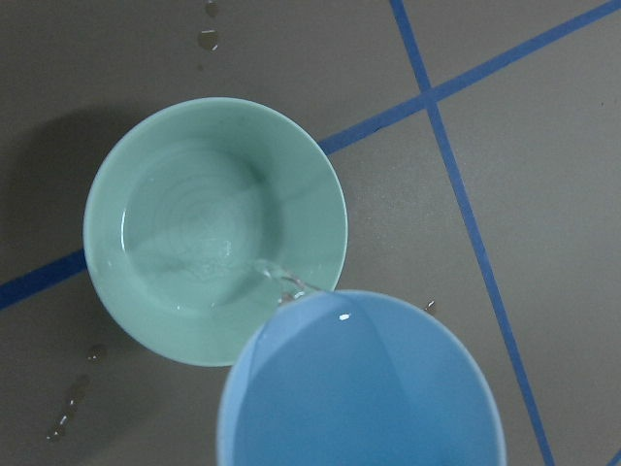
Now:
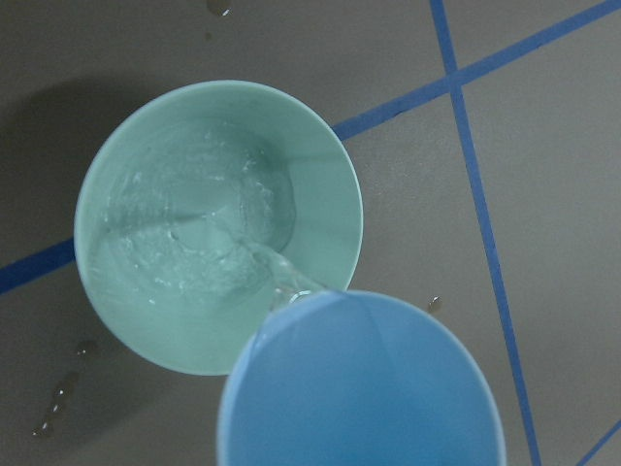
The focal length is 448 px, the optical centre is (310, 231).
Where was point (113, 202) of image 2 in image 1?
[118, 214]
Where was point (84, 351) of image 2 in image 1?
[94, 357]
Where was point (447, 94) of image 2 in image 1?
[424, 110]
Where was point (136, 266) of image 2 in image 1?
[141, 274]
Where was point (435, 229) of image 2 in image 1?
[423, 236]
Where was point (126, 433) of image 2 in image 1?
[135, 437]
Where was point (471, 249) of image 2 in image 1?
[461, 255]
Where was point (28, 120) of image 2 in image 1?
[43, 145]
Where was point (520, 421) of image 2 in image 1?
[530, 429]
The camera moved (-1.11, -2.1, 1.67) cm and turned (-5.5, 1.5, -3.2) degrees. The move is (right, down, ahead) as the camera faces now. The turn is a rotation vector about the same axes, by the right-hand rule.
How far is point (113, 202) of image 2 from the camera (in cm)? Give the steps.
Match in image 1: (118, 214)
Lens distortion: small
With the camera's turn undone = (118, 214) rotated by (5.5, -1.5, 3.2) degrees = (105, 159)
Disparity in y = 159 - 202 = -43 px
Pixels from centre = 159 - 231 = -72 px
Depth = (focal length * move down - pixels from centre * move ahead) / disparity = (448 * (-2.1) - (-72) * 1.67) / (-43) = (-940.8 - (-120.24)) / (-43) = -820.56 / (-43) = 19.1 cm
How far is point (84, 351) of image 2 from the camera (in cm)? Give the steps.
Match in image 1: (94, 357)
Lens distortion: small
With the camera's turn undone = (94, 357) rotated by (5.5, -1.5, 3.2) degrees = (79, 301)
Disparity in y = 301 - 351 = -50 px
Pixels from centre = 301 - 231 = 70 px
Depth = (focal length * move down - pixels from centre * move ahead) / disparity = (448 * (-2.1) - 70 * 1.67) / (-50) = (-940.8 - 116.9) / (-50) = -1057.7 / (-50) = 21.2 cm
